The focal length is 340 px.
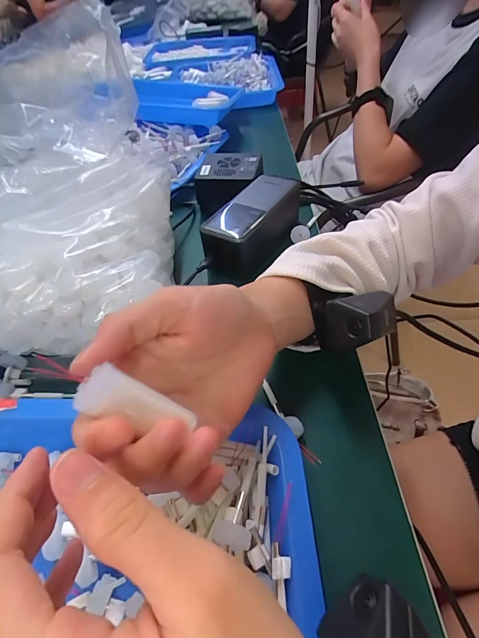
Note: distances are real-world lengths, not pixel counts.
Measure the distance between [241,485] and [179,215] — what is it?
36.1 cm

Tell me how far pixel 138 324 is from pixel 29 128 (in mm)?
308

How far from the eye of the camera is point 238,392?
0.608ft

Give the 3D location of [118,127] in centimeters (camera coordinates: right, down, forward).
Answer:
(-10.7, -16.9, 29.5)

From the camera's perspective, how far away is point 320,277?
0.228m

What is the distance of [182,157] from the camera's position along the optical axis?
1.660 feet

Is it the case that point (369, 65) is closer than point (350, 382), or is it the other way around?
point (350, 382)

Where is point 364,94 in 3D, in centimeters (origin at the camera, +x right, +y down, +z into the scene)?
(23.6, -42.3, 63.3)

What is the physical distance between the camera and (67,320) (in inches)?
10.33

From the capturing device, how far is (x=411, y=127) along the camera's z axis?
59.8cm

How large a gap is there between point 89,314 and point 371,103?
0.651m

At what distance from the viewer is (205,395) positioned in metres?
0.177

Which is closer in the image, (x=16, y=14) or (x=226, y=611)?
(x=226, y=611)

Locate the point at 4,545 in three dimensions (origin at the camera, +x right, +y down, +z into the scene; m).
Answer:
(-0.069, 0.066, 0.098)

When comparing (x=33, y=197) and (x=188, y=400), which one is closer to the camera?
(x=188, y=400)

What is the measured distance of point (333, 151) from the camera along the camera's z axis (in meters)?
0.843

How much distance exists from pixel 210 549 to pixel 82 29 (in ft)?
1.403

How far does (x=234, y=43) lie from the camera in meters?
1.103

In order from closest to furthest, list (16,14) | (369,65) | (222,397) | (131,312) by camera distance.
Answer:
(131,312) < (222,397) < (369,65) < (16,14)

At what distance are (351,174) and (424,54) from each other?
25.5cm

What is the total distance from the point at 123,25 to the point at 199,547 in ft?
5.746

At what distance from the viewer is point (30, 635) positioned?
81 millimetres

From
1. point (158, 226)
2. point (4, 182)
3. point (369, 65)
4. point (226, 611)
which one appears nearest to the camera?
point (226, 611)
